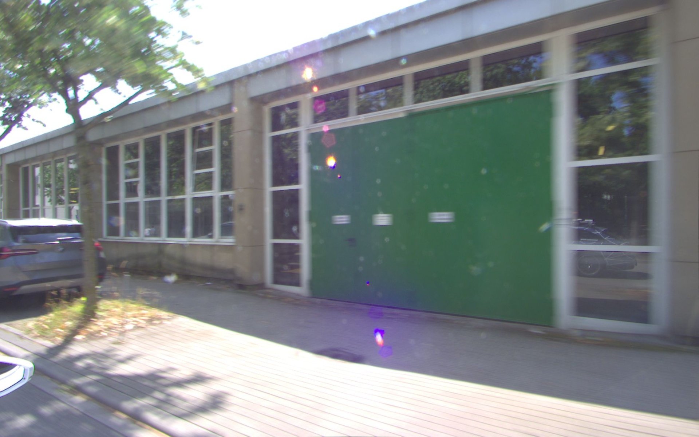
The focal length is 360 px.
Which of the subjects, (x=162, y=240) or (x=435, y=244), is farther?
(x=162, y=240)

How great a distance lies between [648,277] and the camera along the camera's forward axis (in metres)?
4.73

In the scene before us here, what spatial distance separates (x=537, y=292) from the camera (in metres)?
5.38

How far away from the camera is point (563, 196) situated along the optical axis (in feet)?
16.9

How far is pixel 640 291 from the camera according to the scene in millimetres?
4796

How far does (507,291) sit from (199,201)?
8.31 meters

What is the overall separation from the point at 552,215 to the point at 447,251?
1.65m

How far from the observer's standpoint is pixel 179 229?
11.9m

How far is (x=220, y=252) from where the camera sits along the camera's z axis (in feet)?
29.3

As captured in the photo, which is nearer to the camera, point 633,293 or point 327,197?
point 633,293

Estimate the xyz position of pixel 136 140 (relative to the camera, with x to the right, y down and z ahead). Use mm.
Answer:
(-6741, -2591, 11296)

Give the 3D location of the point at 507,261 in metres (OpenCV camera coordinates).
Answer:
(2.46, 0.54, 5.59)

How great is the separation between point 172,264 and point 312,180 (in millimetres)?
5173

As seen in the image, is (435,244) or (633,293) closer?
(633,293)

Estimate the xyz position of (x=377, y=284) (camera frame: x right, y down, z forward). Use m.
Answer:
(0.52, 1.09, 6.79)

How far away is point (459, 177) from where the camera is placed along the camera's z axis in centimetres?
596

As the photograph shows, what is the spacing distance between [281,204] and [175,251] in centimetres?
352

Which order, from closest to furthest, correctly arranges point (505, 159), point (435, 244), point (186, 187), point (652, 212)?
point (652, 212) → point (505, 159) → point (435, 244) → point (186, 187)

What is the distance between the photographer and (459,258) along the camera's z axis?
5974 millimetres

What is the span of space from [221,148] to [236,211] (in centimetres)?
205

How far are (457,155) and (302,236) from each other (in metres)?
4.21

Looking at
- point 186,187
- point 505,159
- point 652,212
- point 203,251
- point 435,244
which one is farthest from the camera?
point 186,187

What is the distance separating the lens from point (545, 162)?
5.32 m
